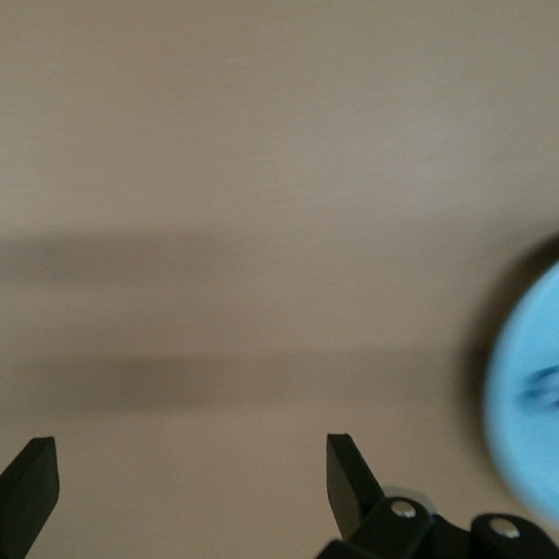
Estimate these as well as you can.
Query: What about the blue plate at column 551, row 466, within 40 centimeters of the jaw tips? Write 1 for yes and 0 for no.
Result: 1
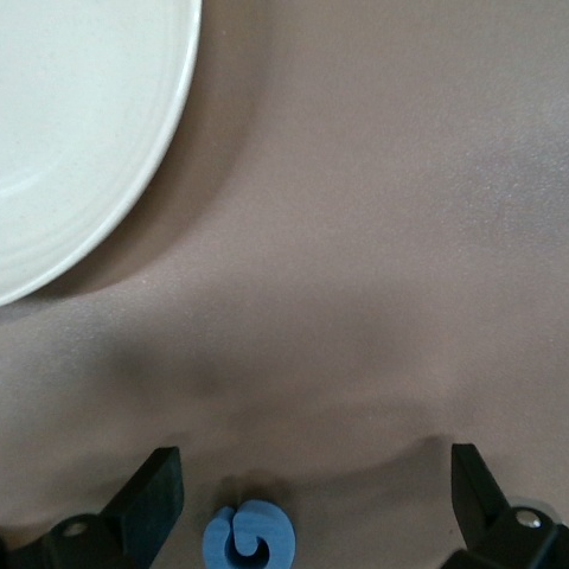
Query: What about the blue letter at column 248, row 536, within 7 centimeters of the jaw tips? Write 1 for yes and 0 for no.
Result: 1
